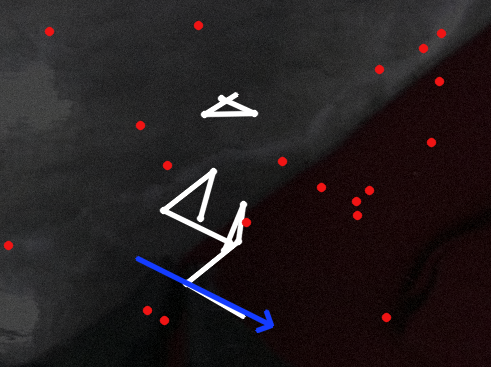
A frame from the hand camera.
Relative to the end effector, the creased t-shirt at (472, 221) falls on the right.
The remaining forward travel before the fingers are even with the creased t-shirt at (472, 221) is 18mm.
